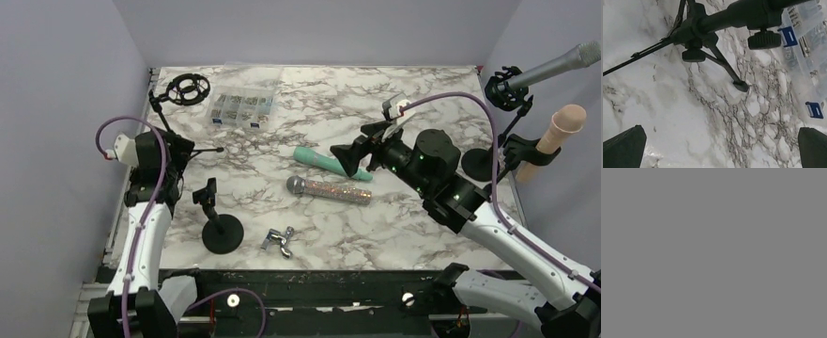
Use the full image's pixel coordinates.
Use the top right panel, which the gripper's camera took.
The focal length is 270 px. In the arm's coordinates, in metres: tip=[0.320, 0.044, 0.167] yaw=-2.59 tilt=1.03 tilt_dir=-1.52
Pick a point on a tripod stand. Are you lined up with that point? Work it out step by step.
Tripod stand: at (695, 36)
Spot straight below the gripper: (634, 116)
Gap right in the image ≈ 0.029 m
Gap up in the image ≈ 0.072 m
Image right, in the arm's axes = (cos(yaw), sin(yaw)) = (cos(-2.59), sin(-2.59)) = (-0.852, -0.524)
Image up, in the arm's axes = (-sin(yaw), cos(yaw)) = (0.524, -0.852)
Move = gap right * image right + gap up * image up = 0.029 * (-0.852, -0.524) + 0.072 * (0.524, -0.852) = (0.013, -0.077) m
Target = tip + move = (0.320, 0.044) + (0.013, -0.077) = (0.333, -0.033) m
Length of the move = sqrt(0.013^2 + (-0.077)^2) = 0.078 m
Lined up (within 0.02 m)? 0.078 >= 0.02, so no
